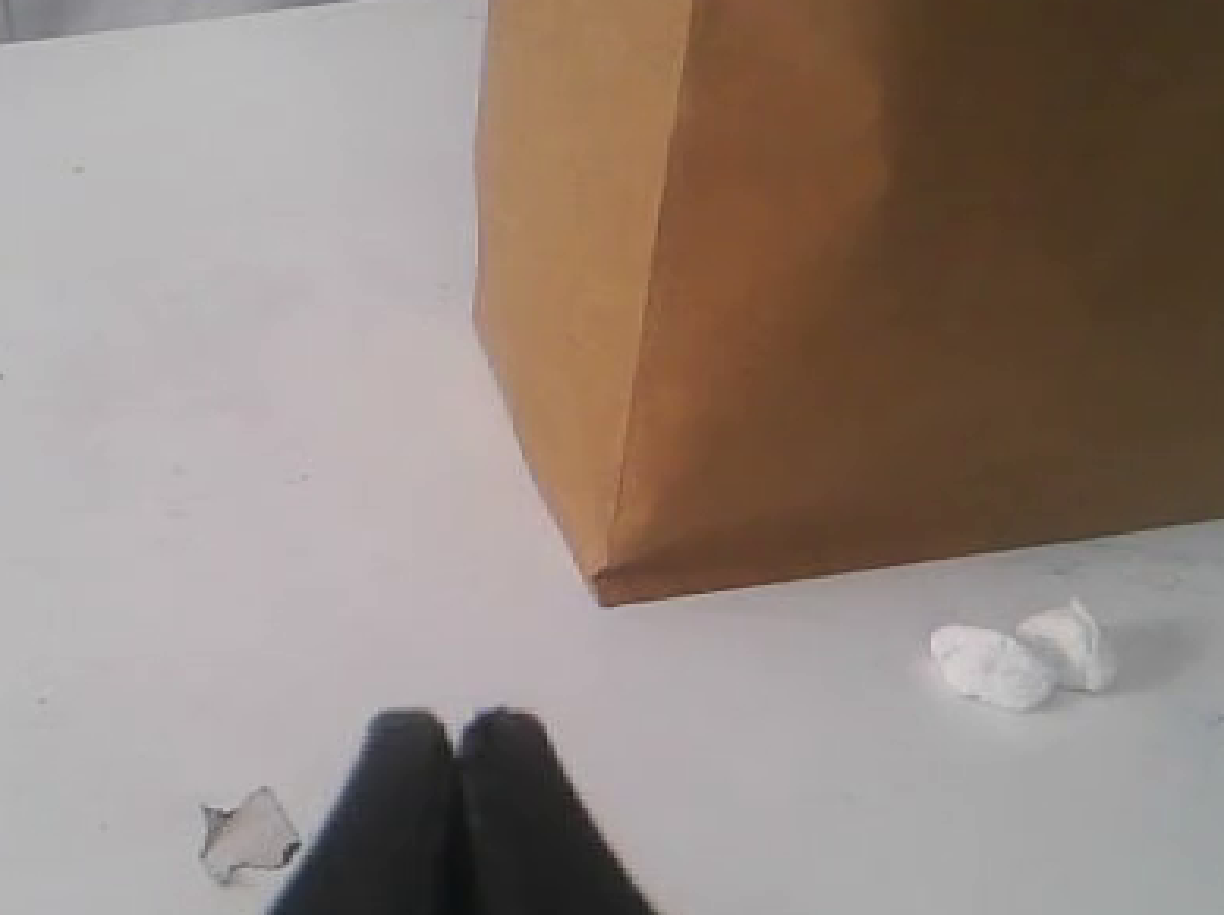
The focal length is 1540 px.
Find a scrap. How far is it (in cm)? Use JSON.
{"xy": [243, 828], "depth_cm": 33.3}
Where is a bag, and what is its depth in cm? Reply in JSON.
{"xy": [942, 168], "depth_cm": 32.7}
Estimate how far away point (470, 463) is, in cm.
44.5
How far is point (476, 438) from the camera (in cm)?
45.6
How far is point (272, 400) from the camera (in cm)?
47.1
